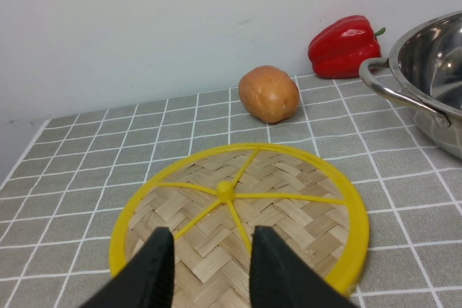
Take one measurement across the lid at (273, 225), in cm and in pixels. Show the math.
Real size ≈ 21.7 cm
Edges: (114, 225), (369, 225)
Size in the image = 369 - 114 = 255 px
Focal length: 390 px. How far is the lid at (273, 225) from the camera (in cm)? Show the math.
Depth = focal length × real size / size in the image = 390 × 21.7 / 255 = 33.2 cm
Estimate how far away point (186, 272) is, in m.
0.284
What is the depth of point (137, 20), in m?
0.522
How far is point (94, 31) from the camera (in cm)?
53.3
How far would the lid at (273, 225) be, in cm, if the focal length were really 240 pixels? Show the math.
Depth = focal length × real size / size in the image = 240 × 21.7 / 255 = 20.4 cm
